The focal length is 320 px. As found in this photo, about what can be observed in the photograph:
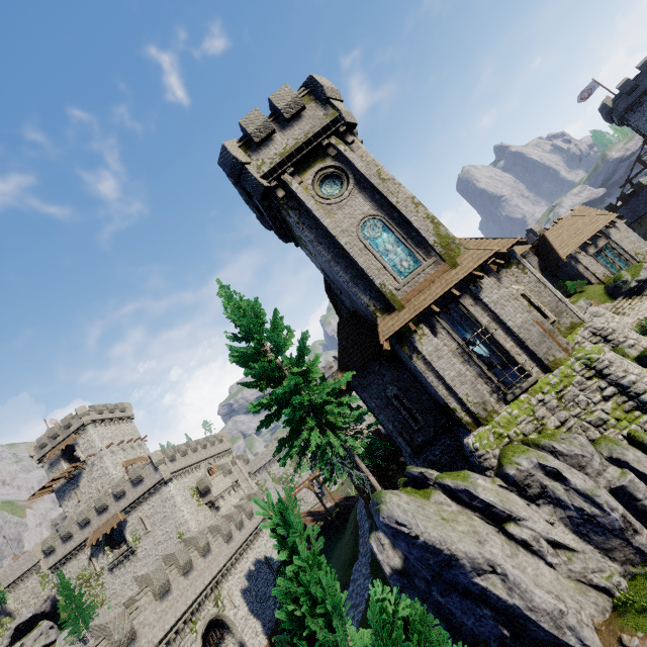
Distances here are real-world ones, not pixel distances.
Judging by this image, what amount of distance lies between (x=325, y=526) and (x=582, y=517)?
47578 millimetres

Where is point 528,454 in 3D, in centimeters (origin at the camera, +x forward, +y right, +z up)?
(1234, 781, -499)

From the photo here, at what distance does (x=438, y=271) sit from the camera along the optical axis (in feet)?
52.5

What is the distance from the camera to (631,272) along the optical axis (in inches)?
1079

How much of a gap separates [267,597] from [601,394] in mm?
35830

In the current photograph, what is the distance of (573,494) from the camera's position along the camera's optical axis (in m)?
11.1

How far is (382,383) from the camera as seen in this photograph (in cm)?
1838

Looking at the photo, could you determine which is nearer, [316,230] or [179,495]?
[316,230]

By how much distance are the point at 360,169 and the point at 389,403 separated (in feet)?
42.3

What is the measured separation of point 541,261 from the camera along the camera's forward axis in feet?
117

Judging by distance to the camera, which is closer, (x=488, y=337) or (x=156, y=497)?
(x=488, y=337)

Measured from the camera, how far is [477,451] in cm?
1373

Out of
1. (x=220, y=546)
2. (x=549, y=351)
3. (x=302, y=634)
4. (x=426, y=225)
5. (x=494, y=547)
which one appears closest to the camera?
(x=302, y=634)

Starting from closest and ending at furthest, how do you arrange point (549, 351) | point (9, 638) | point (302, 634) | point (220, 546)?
1. point (302, 634)
2. point (549, 351)
3. point (220, 546)
4. point (9, 638)

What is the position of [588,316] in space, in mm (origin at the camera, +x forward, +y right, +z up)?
(23250, 19072, 472)

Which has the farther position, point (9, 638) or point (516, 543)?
point (9, 638)

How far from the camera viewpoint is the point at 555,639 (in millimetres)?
9531

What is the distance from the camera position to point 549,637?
9609mm

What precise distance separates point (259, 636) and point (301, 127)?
132 feet

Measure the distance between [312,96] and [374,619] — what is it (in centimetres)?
2229

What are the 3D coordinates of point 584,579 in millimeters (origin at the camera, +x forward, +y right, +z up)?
(10453, 8444, -8281)

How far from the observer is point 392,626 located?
4523 mm

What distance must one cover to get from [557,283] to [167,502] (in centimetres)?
5422
